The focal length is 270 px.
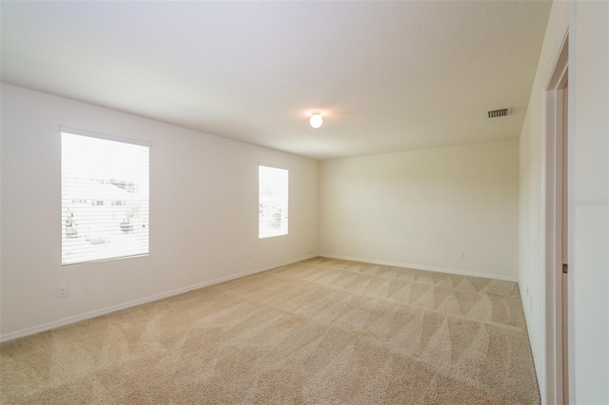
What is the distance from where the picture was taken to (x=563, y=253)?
179cm

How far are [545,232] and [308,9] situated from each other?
2.14 m

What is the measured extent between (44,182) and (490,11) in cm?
421

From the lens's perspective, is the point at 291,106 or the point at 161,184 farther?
the point at 161,184

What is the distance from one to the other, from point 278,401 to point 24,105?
3.70 m

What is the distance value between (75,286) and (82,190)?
3.63ft

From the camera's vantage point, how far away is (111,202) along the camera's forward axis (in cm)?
340

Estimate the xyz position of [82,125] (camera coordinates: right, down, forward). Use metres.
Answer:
(-2.59, -0.90, 3.15)

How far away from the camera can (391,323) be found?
3062 mm

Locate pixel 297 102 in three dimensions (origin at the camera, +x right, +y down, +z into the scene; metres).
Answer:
(-0.08, -1.14, 3.08)

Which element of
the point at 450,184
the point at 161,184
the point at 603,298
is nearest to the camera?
the point at 603,298

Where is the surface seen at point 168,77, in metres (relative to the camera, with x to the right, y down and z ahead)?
(-1.26, -1.16, 2.51)

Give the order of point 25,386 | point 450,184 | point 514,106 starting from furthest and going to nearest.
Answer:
point 450,184 > point 514,106 > point 25,386

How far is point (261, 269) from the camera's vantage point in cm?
541

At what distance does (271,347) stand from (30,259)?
2.67 meters

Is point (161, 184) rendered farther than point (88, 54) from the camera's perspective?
Yes

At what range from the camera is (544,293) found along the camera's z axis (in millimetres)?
1828

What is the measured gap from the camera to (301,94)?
9.43 feet

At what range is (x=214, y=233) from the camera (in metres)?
4.55

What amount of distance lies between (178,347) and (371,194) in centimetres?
482

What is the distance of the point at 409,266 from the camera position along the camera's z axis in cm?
568

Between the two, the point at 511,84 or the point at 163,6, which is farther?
the point at 511,84

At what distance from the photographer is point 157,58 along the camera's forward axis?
219cm
